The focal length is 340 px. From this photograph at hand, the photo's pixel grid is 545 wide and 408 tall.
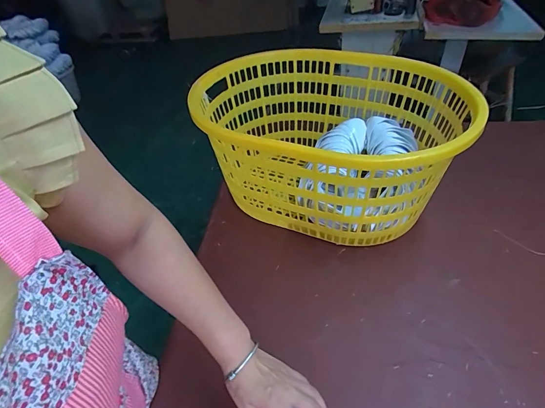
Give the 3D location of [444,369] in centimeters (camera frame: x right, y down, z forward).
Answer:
(29.2, 28.3, 57.7)

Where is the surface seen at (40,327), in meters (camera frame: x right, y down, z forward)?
(-0.127, 0.068, 0.185)

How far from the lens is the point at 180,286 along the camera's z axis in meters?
0.437

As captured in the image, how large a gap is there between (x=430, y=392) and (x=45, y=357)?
1.884 feet

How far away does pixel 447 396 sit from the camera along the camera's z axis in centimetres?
54.7

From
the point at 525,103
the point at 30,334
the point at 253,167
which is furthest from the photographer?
the point at 525,103

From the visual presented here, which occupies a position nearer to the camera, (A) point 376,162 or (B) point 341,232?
(A) point 376,162

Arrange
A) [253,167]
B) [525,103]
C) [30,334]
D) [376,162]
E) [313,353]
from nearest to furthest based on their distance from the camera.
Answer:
[30,334] → [376,162] → [313,353] → [253,167] → [525,103]

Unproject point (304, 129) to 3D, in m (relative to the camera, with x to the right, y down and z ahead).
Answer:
(0.099, -0.228, 1.037)

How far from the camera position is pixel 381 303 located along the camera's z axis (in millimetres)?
670

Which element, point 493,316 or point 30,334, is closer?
point 30,334

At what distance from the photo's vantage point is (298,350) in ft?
2.011

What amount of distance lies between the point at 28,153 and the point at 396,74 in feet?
2.660

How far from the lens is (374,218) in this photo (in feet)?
2.267

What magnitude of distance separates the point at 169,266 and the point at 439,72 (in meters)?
0.676

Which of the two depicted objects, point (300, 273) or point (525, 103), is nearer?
point (300, 273)

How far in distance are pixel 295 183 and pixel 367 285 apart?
0.853ft

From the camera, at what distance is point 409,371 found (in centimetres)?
57.6

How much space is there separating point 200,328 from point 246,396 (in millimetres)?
104

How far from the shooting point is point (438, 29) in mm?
1362

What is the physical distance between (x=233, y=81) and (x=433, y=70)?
491 mm

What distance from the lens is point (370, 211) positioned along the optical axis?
683 millimetres

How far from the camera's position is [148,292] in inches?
17.40
